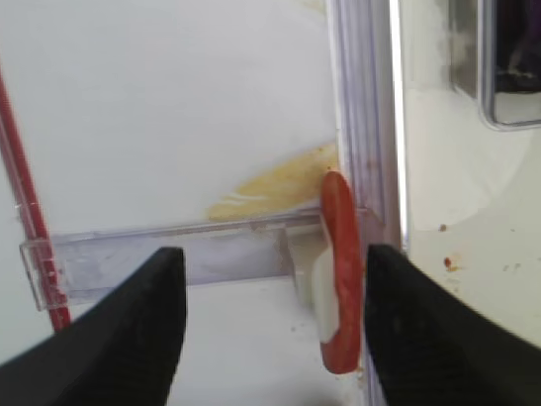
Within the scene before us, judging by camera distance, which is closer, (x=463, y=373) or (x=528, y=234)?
(x=463, y=373)

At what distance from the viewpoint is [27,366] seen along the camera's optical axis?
0.230 feet

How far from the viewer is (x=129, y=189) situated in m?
0.24

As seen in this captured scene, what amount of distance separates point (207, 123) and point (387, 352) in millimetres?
156

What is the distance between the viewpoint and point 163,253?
113 mm

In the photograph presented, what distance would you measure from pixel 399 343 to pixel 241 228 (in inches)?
6.39

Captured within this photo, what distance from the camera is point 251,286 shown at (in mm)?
266

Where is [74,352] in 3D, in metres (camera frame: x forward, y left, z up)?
(0.074, 0.029, -0.022)

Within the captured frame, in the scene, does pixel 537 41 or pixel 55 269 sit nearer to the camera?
pixel 537 41

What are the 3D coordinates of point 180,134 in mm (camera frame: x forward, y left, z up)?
(235, 44, 34)

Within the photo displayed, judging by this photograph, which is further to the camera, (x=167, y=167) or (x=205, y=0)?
(x=167, y=167)

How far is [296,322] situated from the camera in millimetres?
274

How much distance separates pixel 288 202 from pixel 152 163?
0.232 feet

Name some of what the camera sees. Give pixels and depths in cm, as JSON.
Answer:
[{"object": "upright red tomato slice", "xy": [341, 282], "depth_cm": 21.0}]

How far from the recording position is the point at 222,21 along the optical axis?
0.22 metres

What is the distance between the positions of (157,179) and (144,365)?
162mm

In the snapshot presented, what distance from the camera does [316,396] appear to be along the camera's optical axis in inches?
11.54

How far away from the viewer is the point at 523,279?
0.26m
